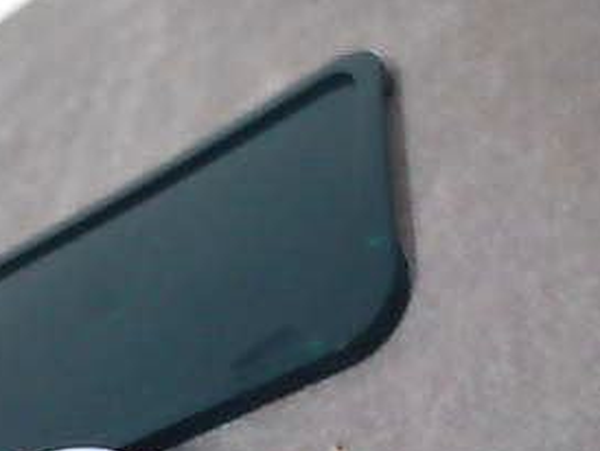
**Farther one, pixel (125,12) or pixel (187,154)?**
pixel (125,12)

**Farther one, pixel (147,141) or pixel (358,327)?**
pixel (147,141)

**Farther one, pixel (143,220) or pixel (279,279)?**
pixel (143,220)

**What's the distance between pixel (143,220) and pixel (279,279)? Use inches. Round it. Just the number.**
4

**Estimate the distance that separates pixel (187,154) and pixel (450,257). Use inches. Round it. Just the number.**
6

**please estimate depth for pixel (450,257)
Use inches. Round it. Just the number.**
12

